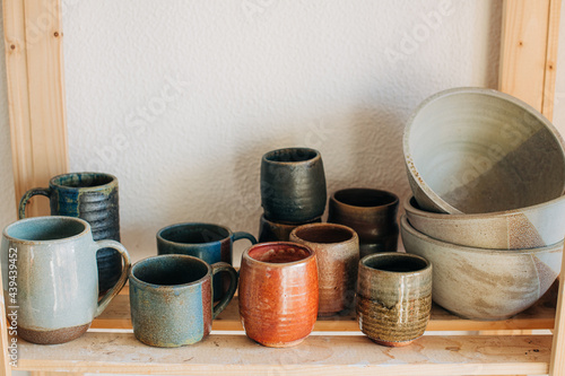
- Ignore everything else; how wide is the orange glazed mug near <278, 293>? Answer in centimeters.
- 7.6 centimeters
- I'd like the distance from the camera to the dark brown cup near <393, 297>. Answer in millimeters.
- 881 millimeters
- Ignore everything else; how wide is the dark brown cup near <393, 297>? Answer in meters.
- 0.072 meters
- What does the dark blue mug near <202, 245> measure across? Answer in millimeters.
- 107 millimeters
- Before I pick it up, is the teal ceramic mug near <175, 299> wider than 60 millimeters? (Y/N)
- Y
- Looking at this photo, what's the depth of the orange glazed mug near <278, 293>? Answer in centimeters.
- 87.2 centimeters
